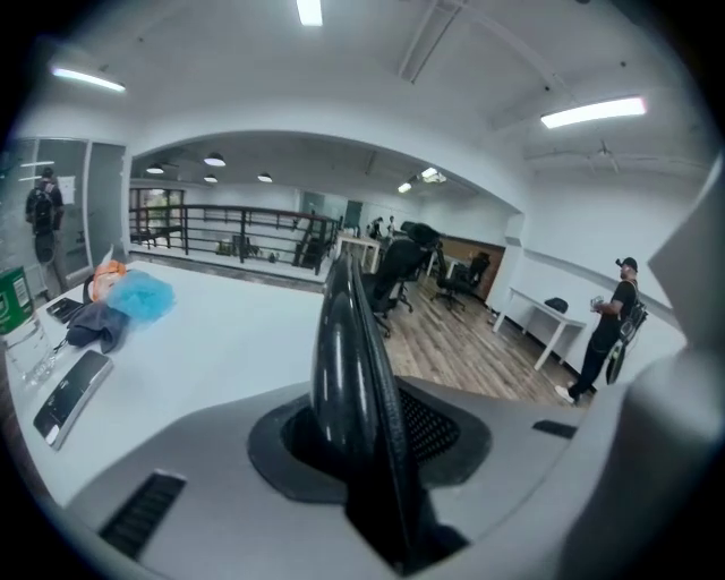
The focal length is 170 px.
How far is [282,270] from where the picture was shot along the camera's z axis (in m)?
2.68

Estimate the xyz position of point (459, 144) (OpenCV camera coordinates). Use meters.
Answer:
(1.504, -2.358, 2.023)

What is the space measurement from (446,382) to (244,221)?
336.6cm

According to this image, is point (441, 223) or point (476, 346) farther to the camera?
point (441, 223)

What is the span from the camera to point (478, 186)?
2.32 metres

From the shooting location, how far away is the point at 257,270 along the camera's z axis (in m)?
2.47

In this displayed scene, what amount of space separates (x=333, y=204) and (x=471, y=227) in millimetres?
4057

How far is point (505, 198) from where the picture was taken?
2387 mm

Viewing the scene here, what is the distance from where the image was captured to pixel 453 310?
2.88 m

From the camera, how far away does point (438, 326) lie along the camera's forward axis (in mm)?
2188

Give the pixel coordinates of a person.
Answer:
(607, 330)

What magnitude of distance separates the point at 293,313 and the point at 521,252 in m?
4.15

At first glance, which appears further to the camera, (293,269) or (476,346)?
(293,269)

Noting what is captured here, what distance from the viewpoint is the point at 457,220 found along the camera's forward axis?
15.784 ft

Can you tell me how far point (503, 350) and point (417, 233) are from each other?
2092 mm

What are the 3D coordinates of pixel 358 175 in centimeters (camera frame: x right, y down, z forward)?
(-17.8, -331.4, 430.1)

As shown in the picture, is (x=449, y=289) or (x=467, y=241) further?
(x=467, y=241)

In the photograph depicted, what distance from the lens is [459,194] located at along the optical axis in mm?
4673
